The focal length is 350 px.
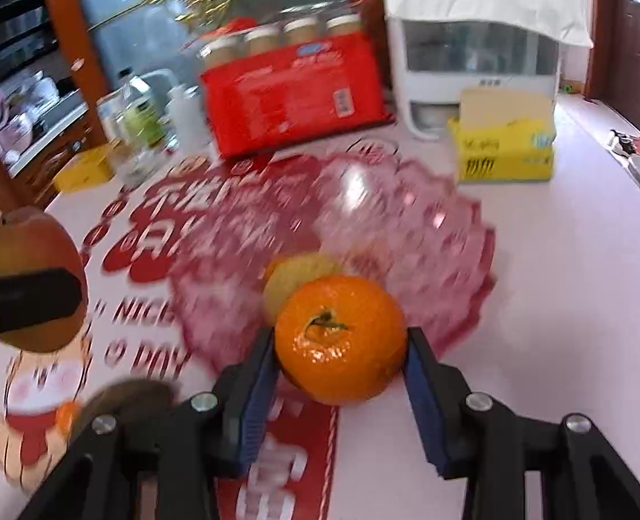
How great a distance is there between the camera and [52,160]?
4.058 feet

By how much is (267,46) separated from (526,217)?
44.5 centimetres

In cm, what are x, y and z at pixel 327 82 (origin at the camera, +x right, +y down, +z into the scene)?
(0.9, -27.3, 48.8)

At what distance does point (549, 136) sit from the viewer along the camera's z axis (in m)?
0.348

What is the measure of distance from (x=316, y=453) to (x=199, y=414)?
0.626 ft

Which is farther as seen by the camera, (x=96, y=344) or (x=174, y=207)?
(x=174, y=207)

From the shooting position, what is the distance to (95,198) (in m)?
0.586

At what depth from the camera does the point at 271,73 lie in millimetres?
471

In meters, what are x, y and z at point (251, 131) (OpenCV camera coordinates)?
(-0.109, -0.200, 0.512)

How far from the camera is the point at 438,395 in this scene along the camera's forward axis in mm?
82

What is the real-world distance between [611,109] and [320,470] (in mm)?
3334

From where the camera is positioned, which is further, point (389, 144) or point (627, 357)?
point (389, 144)

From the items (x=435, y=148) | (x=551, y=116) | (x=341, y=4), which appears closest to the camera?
(x=551, y=116)

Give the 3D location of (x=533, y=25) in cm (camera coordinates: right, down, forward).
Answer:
(26.8, -29.7, 30.2)

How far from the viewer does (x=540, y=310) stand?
26.9cm

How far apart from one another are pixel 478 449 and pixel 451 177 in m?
0.414

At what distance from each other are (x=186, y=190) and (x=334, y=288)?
48.2 cm

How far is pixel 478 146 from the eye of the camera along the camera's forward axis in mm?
375

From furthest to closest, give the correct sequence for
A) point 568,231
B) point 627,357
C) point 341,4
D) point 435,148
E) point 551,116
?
point 341,4, point 435,148, point 551,116, point 568,231, point 627,357

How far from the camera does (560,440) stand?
60 millimetres

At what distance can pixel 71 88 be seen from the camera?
57.95 inches

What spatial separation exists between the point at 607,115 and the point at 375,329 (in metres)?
3.115
